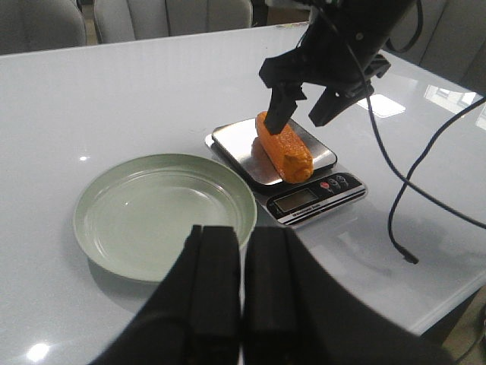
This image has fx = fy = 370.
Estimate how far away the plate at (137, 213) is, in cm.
41.5
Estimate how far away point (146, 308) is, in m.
0.075
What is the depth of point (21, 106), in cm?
60.6
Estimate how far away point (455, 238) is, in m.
0.465
